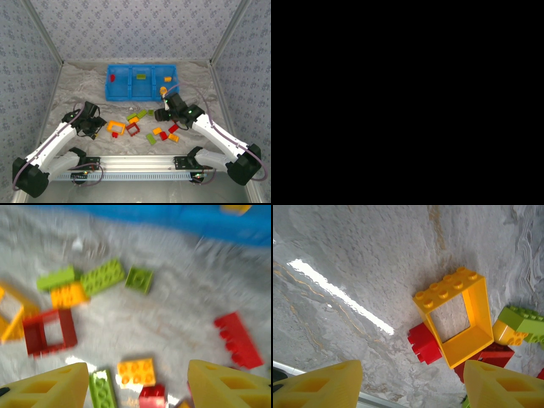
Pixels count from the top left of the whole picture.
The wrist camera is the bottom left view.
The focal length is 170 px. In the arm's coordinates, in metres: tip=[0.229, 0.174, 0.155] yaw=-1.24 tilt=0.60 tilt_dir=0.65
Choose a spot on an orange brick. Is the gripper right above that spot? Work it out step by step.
Orange brick: pixel (135, 372)
Spot straight below the gripper: (159, 344)
Gap right in the picture ≈ -0.031 m
Gap up in the picture ≈ -0.035 m
Picture right, in the arm's axes = (cos(yaw), sin(yaw)) = (cos(-1.24), sin(-1.24)) = (0.325, -0.946)
Picture up, in the arm's axes = (-sin(yaw), cos(yaw)) = (0.946, 0.325)
Move = gap right · picture right + gap up · picture up = -0.031 · (0.325, -0.946) + (-0.035) · (0.946, 0.325) = (-0.043, 0.018) m
Goal = tip + move = (0.229, 0.174) + (-0.043, 0.018) = (0.186, 0.192) m
Length of the move = √((-0.043)² + 0.018²) = 0.047 m
Lined up (within 0.02 m)? 0.047 ≥ 0.02, so no
